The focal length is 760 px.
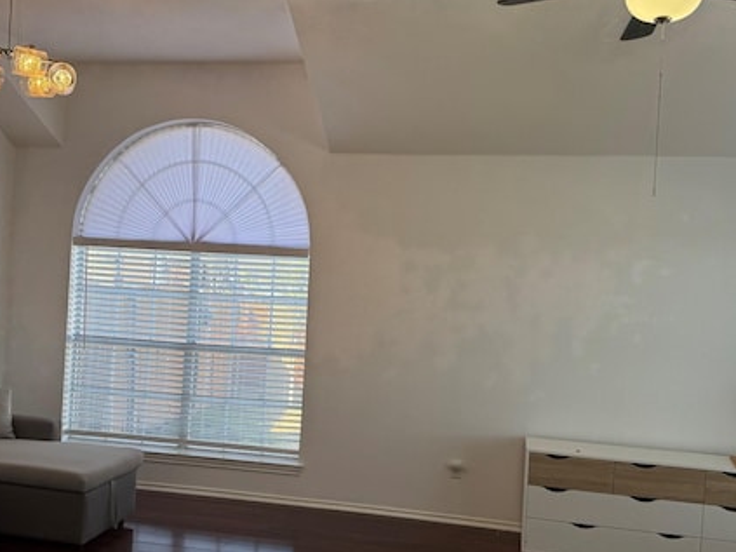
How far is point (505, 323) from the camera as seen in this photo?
16.6ft

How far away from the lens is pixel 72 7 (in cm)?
430

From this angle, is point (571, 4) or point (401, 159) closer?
point (571, 4)

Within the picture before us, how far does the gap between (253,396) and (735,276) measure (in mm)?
3311

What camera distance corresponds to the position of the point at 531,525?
4552 millimetres

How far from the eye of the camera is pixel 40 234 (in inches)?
223

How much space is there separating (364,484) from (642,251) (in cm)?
240

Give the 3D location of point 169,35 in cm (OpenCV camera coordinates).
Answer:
(-124, -150, 474)

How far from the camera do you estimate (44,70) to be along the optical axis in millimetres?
3506

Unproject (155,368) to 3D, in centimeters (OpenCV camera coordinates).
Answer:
(-158, 69, 559)

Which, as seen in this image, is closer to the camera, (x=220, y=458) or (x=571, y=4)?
(x=571, y=4)

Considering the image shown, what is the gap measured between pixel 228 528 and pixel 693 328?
317cm

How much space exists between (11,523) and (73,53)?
3.11 m

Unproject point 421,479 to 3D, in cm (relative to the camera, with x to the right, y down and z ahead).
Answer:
(36, 138, 510)

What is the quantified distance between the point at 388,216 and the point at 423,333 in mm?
831

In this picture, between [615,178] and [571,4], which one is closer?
[571,4]

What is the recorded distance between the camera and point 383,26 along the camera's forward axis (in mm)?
4151

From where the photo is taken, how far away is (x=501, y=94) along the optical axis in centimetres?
455

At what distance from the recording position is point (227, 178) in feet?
18.1

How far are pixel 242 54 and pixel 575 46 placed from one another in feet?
7.25

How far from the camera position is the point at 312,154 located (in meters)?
5.29
